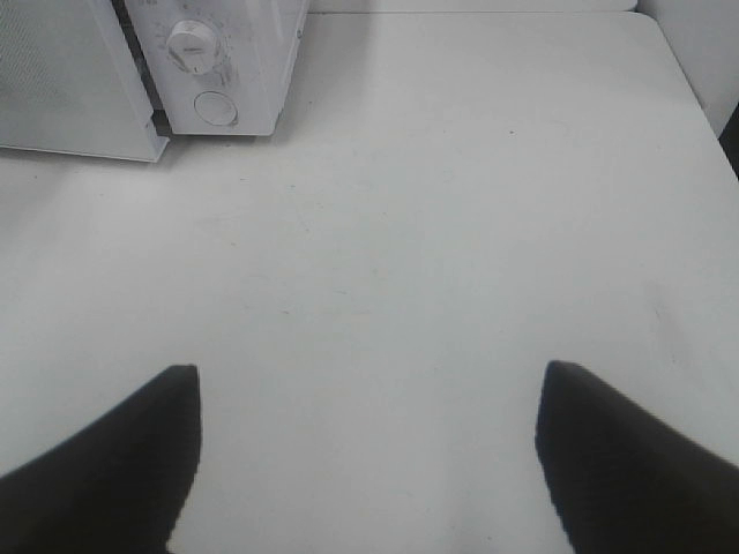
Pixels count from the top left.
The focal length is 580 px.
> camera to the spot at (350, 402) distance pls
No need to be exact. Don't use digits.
fifteen inches
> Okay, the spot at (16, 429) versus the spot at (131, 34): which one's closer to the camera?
the spot at (16, 429)
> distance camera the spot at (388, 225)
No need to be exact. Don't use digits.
nineteen inches
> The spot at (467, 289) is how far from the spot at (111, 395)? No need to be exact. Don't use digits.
ten inches
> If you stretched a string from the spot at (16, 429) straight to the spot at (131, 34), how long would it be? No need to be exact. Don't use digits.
twelve inches
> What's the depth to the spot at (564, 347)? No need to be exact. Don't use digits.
sixteen inches
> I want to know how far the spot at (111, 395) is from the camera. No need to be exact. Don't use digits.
fifteen inches
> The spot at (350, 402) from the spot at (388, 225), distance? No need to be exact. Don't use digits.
six inches
